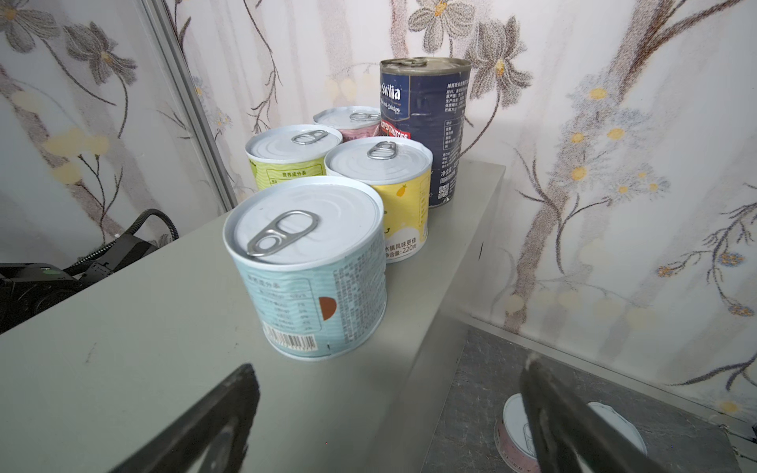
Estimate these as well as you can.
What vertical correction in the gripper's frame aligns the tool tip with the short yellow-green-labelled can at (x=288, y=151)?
The up/down offset of the short yellow-green-labelled can at (x=288, y=151) from the tool axis, in the gripper's own frame, is 44 millimeters up.
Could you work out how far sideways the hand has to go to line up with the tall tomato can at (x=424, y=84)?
The left/right gap between the gripper fingers and the tall tomato can at (x=424, y=84) measures 28 millimeters right.
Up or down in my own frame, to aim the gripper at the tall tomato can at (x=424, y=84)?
To aim directly at the tall tomato can at (x=424, y=84), the end effector must shift, in its own frame, up.
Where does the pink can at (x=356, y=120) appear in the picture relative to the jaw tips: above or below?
The pink can at (x=356, y=120) appears above the jaw tips in the picture.
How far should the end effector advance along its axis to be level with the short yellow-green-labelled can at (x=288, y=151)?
Ignoring sideways offset, the short yellow-green-labelled can at (x=288, y=151) is ahead of the fingertips along the approach axis by 144 millimeters.
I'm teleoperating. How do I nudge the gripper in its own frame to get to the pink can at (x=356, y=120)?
In the end effector's own frame, reaching the pink can at (x=356, y=120) takes a move of 29 millimeters left, 57 millimeters up and 217 millimeters forward.
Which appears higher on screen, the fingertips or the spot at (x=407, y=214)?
In the camera image, the spot at (x=407, y=214) appears higher than the fingertips.
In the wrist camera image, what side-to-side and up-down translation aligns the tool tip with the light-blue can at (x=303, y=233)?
For the TCP to aim directly at the light-blue can at (x=303, y=233), the required in-plane correction is 37 millimeters left and 31 millimeters up.
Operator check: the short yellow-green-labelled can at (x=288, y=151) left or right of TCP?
Measured against the claw, the short yellow-green-labelled can at (x=288, y=151) lies left.
